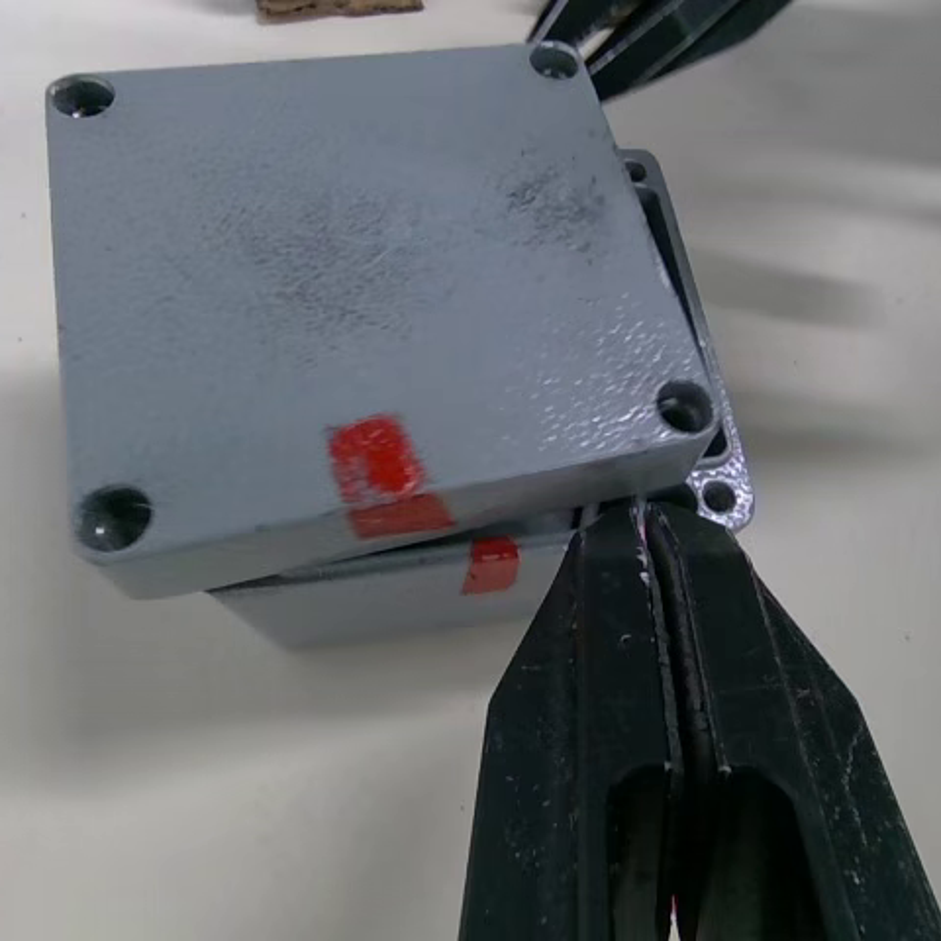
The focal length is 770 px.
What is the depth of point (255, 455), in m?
0.09
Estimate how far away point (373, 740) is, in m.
0.13
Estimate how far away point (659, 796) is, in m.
0.06
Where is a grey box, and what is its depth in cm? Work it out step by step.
Location: (387, 255)
Opposite edges: (61, 339), (675, 297)
Apparent size = sqrt((675 - 61)**2 + (339 - 297)**2) = 615 px
Real size ~ 7.5 cm
Depth = focal length * real size / apparent size = 770 * 7.5 / 615 = 9.4 cm
